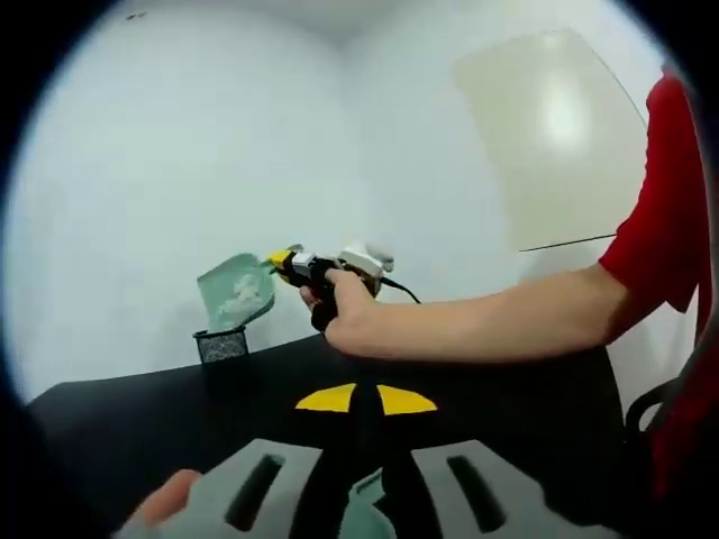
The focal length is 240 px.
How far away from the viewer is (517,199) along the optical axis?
550mm

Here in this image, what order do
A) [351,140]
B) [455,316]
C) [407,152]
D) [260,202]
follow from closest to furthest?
1. [455,316]
2. [260,202]
3. [407,152]
4. [351,140]

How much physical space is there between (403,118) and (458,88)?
10.30 inches

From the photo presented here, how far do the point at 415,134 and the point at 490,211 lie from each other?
41.0 cm

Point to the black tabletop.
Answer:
(169, 416)

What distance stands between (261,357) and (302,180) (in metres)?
0.57

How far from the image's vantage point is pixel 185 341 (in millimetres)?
447

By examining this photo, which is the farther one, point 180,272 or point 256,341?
point 256,341

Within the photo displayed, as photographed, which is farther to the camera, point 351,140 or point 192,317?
point 351,140

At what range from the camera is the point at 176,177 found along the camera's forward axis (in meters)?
0.45

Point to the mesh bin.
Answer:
[221, 343]

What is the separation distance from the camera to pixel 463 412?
0.581 feet

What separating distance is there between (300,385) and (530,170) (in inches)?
29.49

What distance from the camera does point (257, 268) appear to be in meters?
0.40

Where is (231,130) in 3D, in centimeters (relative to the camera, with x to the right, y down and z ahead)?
(-42.7, -46.4, 55.8)

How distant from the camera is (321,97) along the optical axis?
0.82m

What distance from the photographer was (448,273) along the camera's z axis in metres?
0.74

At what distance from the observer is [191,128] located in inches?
18.10

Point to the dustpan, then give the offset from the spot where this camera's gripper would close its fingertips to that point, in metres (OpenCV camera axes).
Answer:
(237,291), offset (-0.224, -0.025, 0.250)

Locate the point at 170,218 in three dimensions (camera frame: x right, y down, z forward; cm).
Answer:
(-50.2, -15.0, 43.9)
